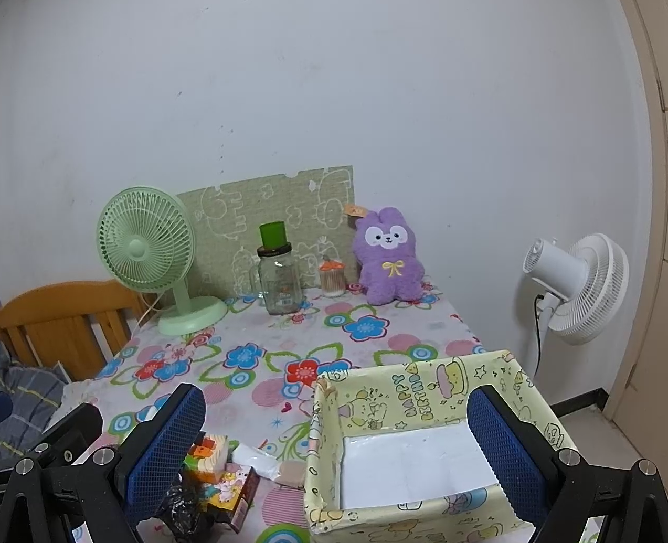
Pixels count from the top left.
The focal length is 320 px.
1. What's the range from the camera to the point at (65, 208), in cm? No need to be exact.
The distance from the camera to the point at (65, 208) is 69 cm.
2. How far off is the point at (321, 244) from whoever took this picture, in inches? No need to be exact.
The estimated depth of the point at (321, 244) from the camera is 30 in.
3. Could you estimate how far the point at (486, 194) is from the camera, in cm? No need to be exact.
Along the camera's viewing axis, the point at (486, 194) is 73 cm out.
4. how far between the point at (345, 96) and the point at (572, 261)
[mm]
The distance of the point at (345, 96) from the point at (572, 261) is about 647 mm.
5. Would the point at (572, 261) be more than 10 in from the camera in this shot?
yes
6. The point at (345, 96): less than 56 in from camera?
yes
